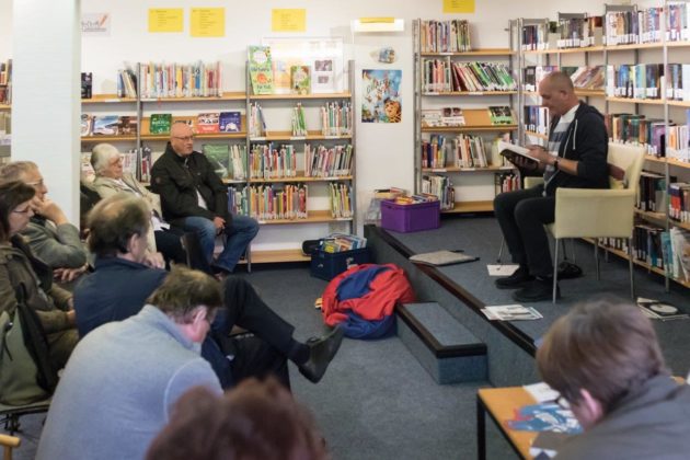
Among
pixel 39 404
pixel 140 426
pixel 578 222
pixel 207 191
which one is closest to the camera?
pixel 140 426

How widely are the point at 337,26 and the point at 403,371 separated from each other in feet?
12.3

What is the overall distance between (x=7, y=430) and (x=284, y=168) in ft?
12.7

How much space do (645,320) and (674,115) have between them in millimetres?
4512

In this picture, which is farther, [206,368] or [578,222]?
[578,222]

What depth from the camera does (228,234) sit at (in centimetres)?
668

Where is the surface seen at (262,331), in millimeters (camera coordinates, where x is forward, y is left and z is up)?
(3752, 395, -484)

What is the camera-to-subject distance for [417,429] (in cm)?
384

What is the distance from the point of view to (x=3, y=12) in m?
6.87

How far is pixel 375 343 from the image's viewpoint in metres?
5.25

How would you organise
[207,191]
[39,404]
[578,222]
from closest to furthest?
1. [39,404]
2. [578,222]
3. [207,191]

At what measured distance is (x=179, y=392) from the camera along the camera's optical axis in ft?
6.28

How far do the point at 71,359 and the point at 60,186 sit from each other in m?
2.96

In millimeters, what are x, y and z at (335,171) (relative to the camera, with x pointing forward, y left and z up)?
(7246, 86, 540)

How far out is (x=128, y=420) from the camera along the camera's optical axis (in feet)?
6.21

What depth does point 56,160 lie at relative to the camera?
15.6 ft

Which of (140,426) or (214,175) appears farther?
(214,175)

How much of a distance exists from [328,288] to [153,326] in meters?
3.72

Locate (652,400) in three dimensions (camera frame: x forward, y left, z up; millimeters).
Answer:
(1537, -601, -333)

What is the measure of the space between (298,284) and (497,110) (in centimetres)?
258

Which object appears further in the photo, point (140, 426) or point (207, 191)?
point (207, 191)

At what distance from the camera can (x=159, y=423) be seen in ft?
6.30

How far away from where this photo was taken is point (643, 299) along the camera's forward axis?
479cm
